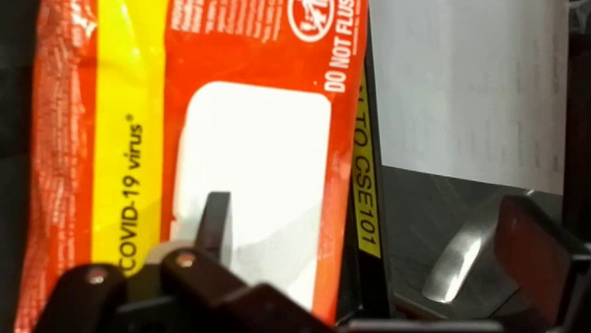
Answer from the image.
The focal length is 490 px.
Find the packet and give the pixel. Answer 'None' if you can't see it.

x=209, y=67

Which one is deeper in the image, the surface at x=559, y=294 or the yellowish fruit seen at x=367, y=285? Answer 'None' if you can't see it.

None

